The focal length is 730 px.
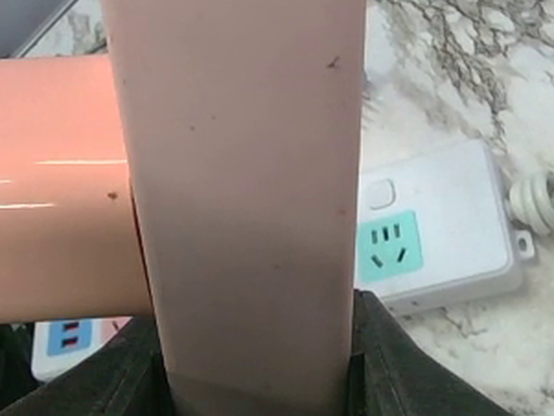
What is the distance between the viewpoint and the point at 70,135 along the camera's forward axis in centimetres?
9.3

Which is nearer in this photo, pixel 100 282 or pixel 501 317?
pixel 100 282

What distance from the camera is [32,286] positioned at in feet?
0.311

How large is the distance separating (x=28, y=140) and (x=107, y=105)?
0.041 ft

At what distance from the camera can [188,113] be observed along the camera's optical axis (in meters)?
0.079

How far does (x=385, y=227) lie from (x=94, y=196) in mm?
303

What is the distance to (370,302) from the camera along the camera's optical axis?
0.131 m

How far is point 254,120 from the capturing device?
7.9 centimetres

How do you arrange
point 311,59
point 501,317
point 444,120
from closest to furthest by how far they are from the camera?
point 311,59, point 501,317, point 444,120

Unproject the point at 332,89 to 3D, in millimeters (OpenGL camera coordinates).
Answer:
(6, 13, -78)

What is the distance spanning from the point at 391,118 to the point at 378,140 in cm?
1.6

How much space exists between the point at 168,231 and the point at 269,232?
0.012 metres

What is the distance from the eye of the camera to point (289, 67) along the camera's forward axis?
0.076m

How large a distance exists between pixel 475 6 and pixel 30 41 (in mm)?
404

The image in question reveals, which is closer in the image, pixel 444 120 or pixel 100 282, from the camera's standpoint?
pixel 100 282

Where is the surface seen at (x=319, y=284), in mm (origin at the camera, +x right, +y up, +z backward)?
(6, -10, -94)

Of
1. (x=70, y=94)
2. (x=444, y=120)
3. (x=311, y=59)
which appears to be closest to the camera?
(x=311, y=59)

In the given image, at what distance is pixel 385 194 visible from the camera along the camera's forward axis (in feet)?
1.273

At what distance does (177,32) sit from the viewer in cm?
7.3

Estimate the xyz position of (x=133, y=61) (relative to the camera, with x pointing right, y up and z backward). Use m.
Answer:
(-0.015, 0.015, -0.075)

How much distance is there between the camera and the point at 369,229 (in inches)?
15.11

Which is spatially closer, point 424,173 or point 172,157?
point 172,157

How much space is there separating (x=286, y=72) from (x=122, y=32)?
0.056 feet
